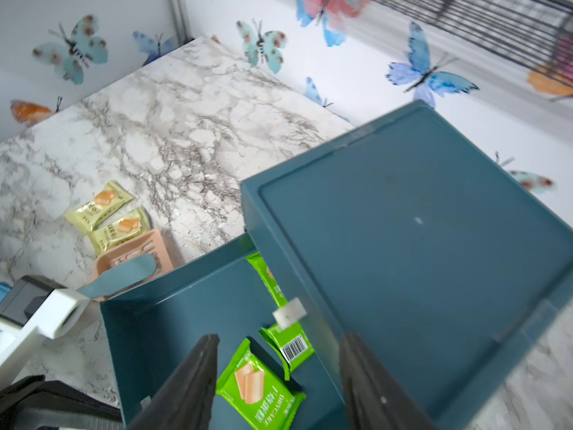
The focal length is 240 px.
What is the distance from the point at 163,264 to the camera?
1.136 ft

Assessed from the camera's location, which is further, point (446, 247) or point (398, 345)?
point (446, 247)

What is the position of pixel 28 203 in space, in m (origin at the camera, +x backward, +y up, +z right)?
(-0.373, 0.017, -0.427)

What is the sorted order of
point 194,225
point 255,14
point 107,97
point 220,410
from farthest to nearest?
1. point 255,14
2. point 107,97
3. point 194,225
4. point 220,410

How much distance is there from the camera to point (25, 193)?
14.93 inches

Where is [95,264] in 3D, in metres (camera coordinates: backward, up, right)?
(-0.327, -0.066, -0.272)

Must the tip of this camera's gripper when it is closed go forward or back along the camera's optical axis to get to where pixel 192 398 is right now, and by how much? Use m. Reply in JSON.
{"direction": "back", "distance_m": 0.022}

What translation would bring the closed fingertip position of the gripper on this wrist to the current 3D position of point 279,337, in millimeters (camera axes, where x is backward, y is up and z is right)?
(-155, -68, -3)

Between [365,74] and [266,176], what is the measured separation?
1.336 ft

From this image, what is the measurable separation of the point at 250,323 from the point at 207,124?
393 millimetres

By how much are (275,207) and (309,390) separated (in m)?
0.19

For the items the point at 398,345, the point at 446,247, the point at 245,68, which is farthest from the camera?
the point at 245,68

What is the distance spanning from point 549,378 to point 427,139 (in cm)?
40.0

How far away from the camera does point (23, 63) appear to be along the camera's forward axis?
1.464 feet

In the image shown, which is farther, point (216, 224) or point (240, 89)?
point (240, 89)

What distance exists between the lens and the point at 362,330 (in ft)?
0.47

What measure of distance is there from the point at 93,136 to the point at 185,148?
179mm

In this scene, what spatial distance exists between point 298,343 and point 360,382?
0.18 metres

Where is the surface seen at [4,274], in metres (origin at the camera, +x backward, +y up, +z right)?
(-0.323, -0.080, -0.405)

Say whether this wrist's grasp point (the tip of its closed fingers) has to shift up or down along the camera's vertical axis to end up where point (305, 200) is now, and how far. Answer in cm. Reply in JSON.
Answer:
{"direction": "up", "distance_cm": 6.0}

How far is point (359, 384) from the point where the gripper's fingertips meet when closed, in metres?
0.03

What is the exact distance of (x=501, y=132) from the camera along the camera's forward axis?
16.10 inches

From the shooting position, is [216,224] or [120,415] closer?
[120,415]

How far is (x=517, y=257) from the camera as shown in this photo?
0.18m

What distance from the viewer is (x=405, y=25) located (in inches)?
15.50

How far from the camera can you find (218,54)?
608 millimetres

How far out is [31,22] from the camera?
427 mm
